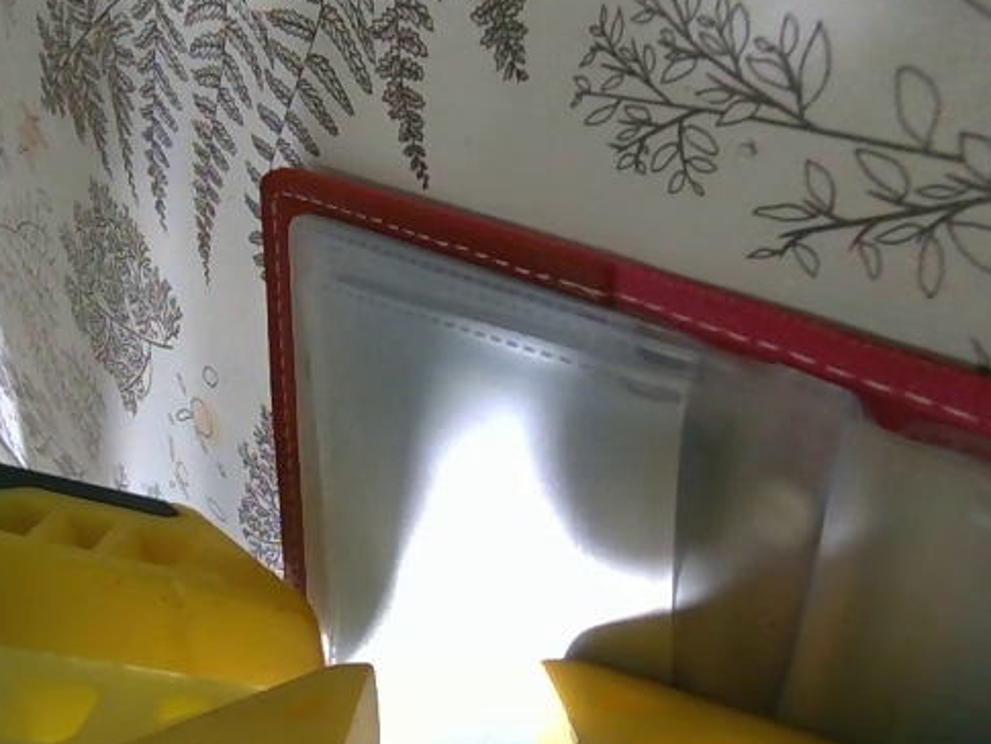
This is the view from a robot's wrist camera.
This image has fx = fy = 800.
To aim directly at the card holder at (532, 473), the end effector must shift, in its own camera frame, up.
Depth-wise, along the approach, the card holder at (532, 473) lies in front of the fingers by 0.8 centimeters.
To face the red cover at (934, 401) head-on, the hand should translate 3.4 centimeters right and 4.7 centimeters up.
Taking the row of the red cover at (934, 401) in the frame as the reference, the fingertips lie below it.
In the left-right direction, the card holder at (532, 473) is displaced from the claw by 0.8 centimeters right.
